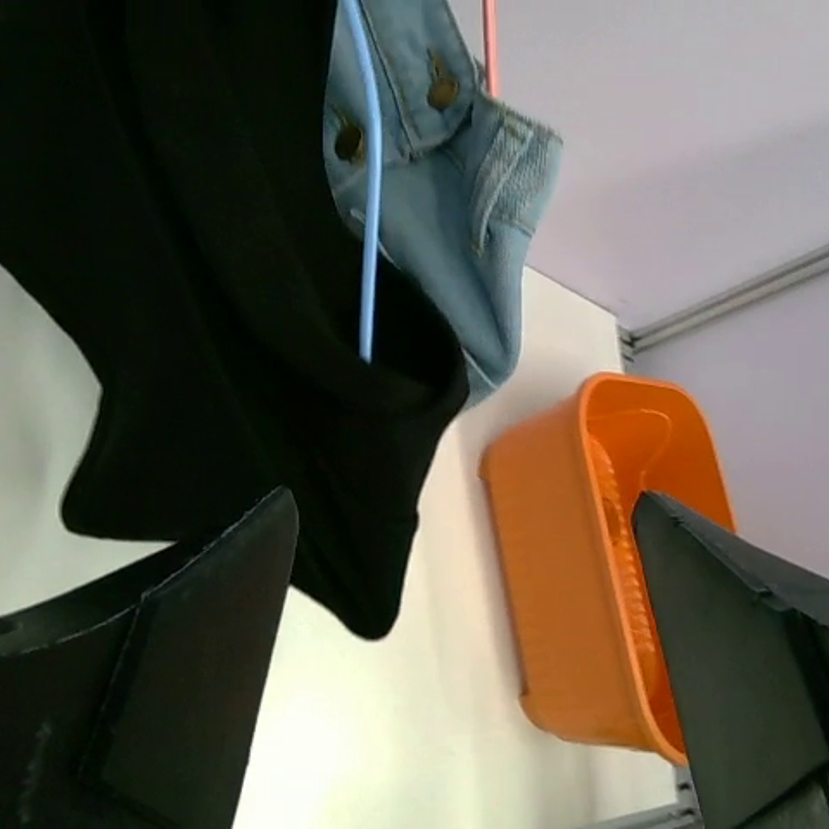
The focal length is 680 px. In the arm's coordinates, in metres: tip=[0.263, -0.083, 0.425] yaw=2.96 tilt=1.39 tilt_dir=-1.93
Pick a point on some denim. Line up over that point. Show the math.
Denim: pixel (444, 192)
Spot straight below the gripper: (14, 654)
Error right in the image ~ 0.056 m
Error up in the image ~ 0.188 m
Image right, in the arm's axes = (cos(yaw), sin(yaw)) = (cos(2.96), sin(2.96)) = (-0.984, 0.181)
Image up, in the arm's axes = (-sin(yaw), cos(yaw)) = (-0.181, -0.984)
Move = error right * image right + error up * image up = 0.056 * (-0.984, 0.181) + 0.188 * (-0.181, -0.984) = (-0.089, -0.175) m
Target = tip + move = (0.263, -0.083) + (-0.089, -0.175) = (0.174, -0.258) m
Length of the move = sqrt((-0.089)**2 + (-0.175)**2) = 0.196 m
Already lined up (within 0.02 m)? 0.196 >= 0.02, so no
